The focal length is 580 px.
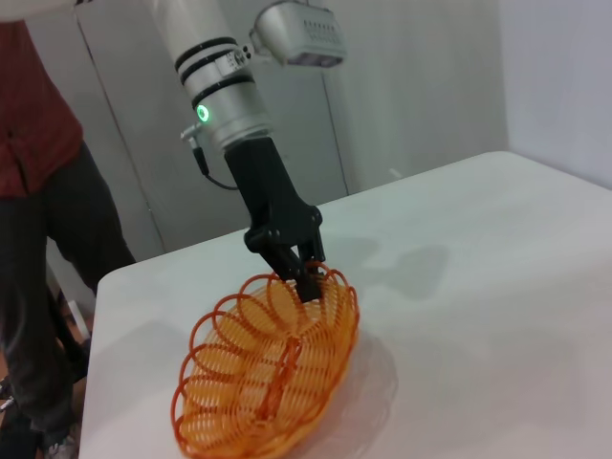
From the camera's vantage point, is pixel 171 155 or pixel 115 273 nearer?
pixel 115 273

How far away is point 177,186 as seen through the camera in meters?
2.012

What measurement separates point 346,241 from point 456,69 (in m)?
0.565

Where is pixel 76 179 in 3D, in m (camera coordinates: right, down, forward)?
(-0.528, -0.118, 1.308)

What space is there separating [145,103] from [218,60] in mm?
1524

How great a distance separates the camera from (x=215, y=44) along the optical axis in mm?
446

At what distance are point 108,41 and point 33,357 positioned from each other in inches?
37.45

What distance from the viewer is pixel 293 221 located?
470 mm

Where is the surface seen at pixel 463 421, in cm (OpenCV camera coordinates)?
(10.9, 13.6, 42.0)

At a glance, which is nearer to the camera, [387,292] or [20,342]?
[387,292]

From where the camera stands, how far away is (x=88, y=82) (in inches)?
71.16

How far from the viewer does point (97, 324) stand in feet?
2.101

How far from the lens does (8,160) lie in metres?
1.168

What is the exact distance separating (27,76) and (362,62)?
838 millimetres

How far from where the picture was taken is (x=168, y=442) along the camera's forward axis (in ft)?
1.493

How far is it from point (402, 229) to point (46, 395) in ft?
3.859

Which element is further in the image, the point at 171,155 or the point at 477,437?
the point at 171,155

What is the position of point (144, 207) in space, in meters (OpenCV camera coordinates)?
(-0.581, -0.086, 2.016)

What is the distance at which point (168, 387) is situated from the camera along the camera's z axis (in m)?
0.516

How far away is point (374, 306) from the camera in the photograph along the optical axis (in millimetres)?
571

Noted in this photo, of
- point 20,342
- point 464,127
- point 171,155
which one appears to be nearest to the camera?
point 464,127

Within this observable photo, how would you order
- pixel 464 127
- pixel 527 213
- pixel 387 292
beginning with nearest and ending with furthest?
pixel 387 292, pixel 527 213, pixel 464 127

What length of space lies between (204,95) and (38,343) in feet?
3.815
